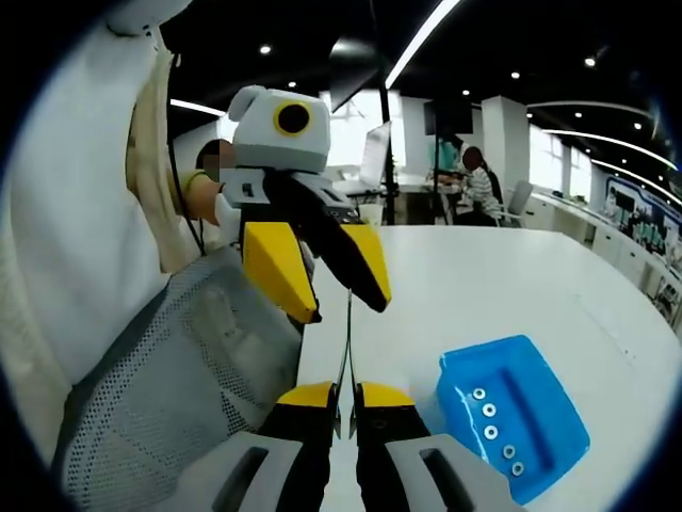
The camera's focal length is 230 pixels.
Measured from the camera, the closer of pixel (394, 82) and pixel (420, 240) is pixel (420, 240).
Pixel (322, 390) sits 8.9 centimeters from the camera.
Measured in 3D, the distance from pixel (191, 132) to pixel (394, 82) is 440.7 centimeters.
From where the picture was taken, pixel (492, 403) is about 17.2 centimeters away.
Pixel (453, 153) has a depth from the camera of 146.6 centimeters.
